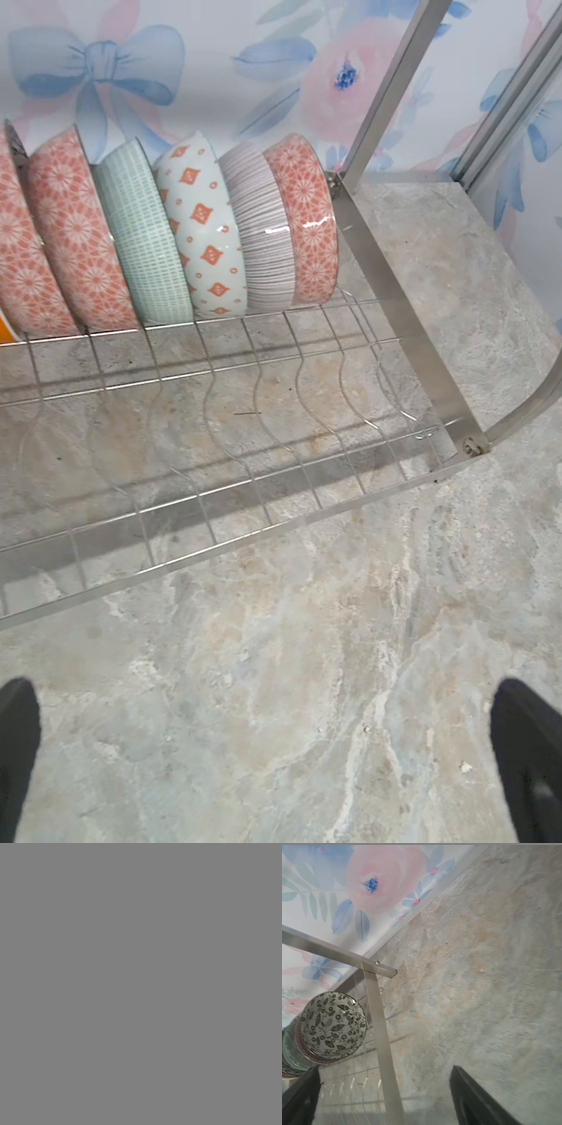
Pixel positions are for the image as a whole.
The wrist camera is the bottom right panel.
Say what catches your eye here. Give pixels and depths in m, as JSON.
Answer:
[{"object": "dark-leaf bowl", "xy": [333, 1024], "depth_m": 0.289}]

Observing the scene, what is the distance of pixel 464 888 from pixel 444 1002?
17.3cm

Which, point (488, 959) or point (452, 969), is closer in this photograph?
point (488, 959)

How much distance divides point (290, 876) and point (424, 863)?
0.230 m

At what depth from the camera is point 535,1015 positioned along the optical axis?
200 mm

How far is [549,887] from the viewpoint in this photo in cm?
21.7

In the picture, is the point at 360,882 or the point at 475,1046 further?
the point at 360,882

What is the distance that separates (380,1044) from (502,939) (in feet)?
0.692

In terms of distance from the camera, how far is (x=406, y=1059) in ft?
0.883

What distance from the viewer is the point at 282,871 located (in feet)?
0.671

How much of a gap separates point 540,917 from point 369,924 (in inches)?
11.41

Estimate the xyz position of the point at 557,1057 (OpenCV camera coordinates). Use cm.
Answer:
(12.5, 6.5, 18.6)

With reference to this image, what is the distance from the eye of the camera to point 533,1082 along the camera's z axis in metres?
0.190

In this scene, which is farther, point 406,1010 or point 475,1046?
point 406,1010

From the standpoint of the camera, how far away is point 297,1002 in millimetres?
495

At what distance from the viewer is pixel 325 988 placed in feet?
1.580

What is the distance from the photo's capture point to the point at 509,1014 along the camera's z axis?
0.692 ft

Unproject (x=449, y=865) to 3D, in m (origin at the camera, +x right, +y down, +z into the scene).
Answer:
(0.048, -0.208, 0.309)
